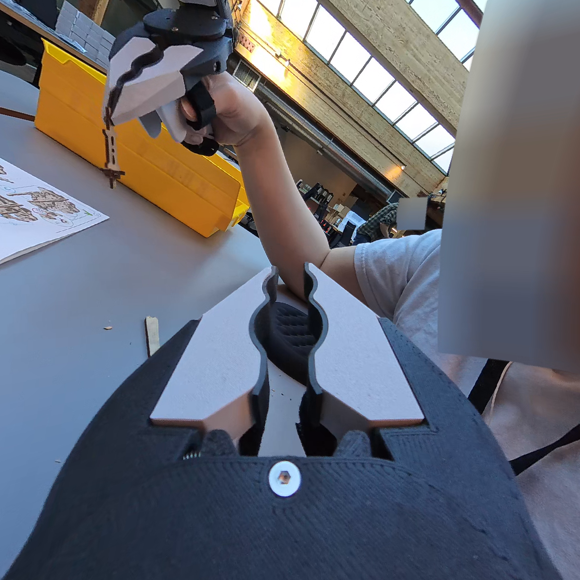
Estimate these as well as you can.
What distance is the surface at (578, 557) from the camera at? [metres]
~0.167 m.

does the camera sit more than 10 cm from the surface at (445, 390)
No.

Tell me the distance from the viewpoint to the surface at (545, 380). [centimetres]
~22.8 cm.

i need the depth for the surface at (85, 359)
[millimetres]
~152 mm.

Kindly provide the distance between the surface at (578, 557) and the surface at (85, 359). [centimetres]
~32.3 cm.

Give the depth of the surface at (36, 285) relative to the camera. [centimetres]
~17.2 cm.

